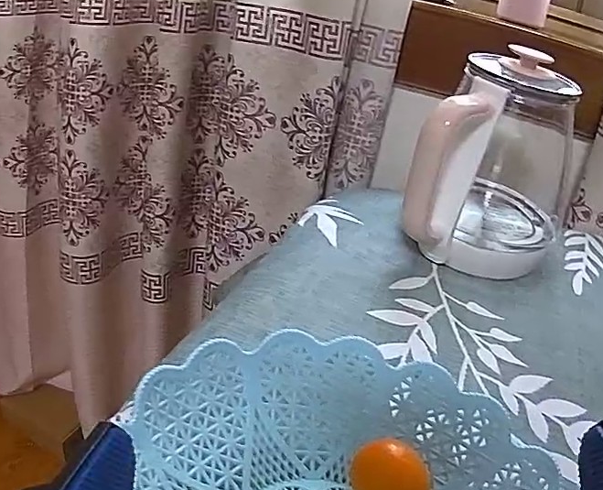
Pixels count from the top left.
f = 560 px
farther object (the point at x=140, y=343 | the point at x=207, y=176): The point at x=140, y=343
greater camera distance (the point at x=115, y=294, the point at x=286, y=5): The point at x=115, y=294
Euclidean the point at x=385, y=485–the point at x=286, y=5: 0.573 m
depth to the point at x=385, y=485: 0.248 m
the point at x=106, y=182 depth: 0.807 m
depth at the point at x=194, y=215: 0.827 m
